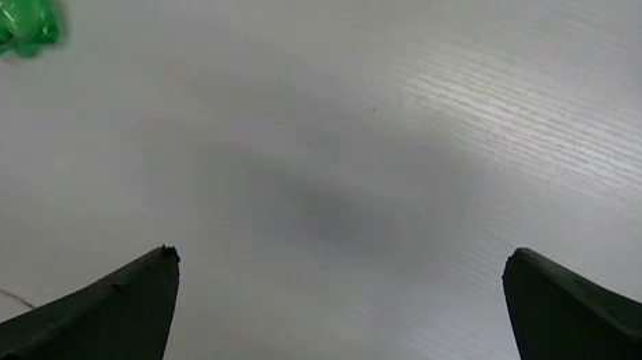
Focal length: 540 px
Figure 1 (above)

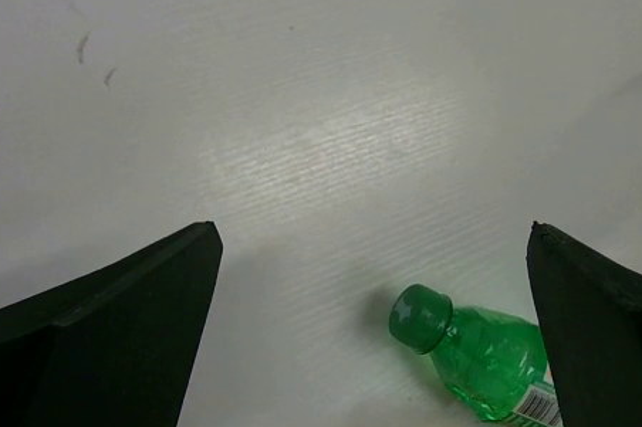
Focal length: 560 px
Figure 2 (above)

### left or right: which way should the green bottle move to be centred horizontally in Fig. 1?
Right.

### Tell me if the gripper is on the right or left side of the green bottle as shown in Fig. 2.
Left.

